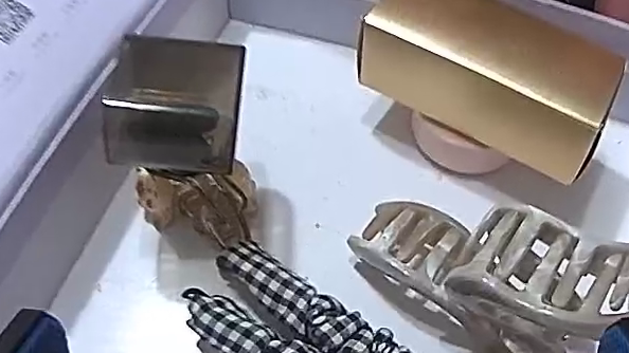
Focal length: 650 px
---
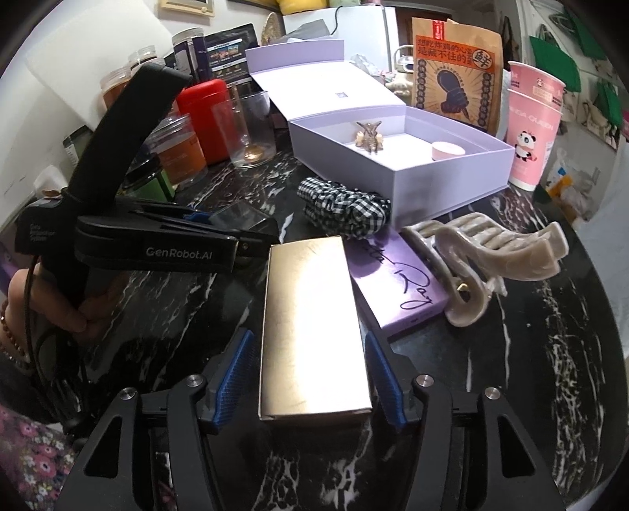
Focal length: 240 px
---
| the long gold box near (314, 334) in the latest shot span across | 43 millimeters |
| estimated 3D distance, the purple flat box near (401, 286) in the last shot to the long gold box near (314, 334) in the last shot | 67 millimeters |
